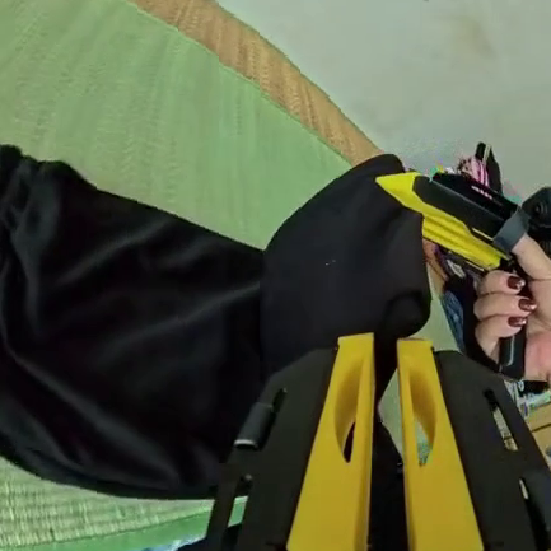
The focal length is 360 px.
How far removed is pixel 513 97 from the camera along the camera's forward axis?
101.0 cm

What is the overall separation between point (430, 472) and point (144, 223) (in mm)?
333

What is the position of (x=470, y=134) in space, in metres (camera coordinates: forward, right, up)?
(1.164, 0.669, 0.556)

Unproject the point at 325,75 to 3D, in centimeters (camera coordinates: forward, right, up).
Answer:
(98.1, 10.6, 58.1)

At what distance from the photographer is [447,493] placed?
58 millimetres

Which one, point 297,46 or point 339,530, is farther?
point 297,46

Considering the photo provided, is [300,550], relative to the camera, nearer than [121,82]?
Yes

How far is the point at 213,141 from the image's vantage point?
0.517m

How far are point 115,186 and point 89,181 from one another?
0.091ft

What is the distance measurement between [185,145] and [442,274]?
34.38 inches

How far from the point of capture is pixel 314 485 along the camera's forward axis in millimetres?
68

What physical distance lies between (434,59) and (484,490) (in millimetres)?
1186

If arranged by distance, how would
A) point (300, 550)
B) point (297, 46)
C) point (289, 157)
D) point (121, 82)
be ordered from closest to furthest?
point (300, 550)
point (121, 82)
point (289, 157)
point (297, 46)

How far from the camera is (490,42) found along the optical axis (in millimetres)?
851

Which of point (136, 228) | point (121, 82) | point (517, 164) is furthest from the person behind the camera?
point (517, 164)

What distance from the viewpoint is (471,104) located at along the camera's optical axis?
3.459 ft

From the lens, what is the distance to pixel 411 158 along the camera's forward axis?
1.264 m

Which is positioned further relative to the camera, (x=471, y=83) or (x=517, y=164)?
(x=517, y=164)

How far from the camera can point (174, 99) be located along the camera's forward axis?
0.497m

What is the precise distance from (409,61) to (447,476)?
1.157m

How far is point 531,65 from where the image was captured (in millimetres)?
894

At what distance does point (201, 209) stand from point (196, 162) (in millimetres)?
79

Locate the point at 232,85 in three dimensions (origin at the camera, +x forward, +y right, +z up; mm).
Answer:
(639, -96, 346)
